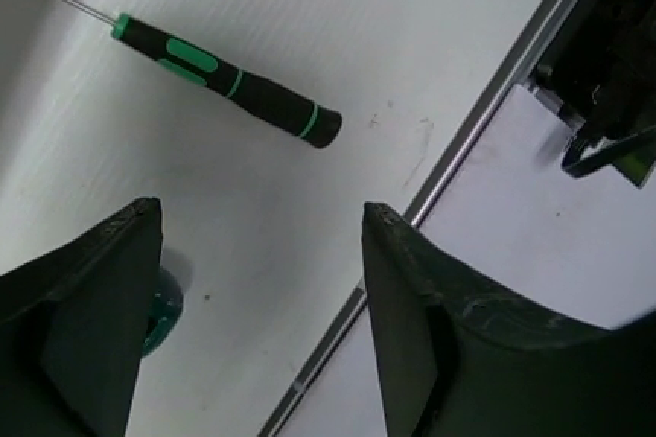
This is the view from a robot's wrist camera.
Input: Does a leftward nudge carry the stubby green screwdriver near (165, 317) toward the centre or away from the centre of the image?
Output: away from the centre
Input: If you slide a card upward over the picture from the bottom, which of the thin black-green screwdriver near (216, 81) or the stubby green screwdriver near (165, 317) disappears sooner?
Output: the stubby green screwdriver
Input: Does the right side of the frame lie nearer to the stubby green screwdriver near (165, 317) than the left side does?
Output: no
